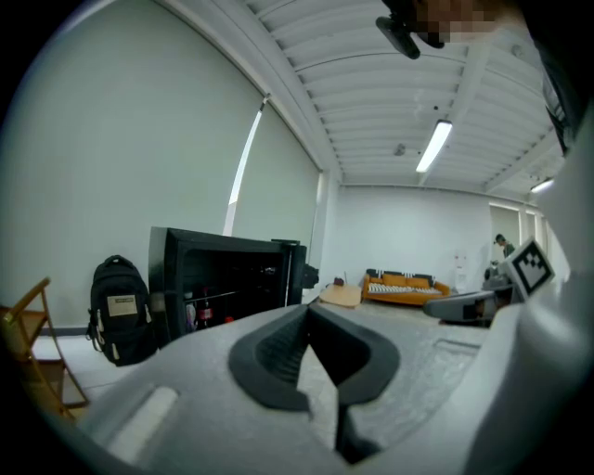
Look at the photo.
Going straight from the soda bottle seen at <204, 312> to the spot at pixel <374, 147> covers 299 centimetres.
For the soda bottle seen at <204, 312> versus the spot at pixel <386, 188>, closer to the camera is the soda bottle seen at <204, 312>.
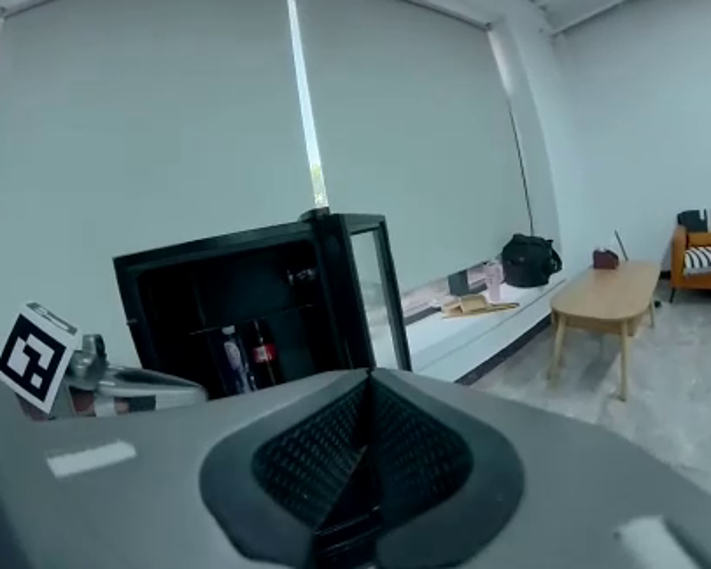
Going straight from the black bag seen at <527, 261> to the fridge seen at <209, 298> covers 177 centimetres.
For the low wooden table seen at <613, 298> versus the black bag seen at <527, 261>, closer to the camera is the low wooden table.
